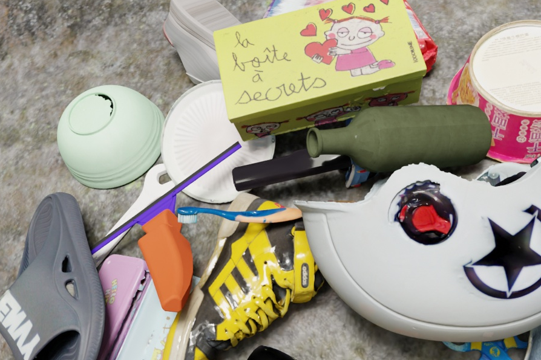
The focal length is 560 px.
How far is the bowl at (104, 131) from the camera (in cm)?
74.6
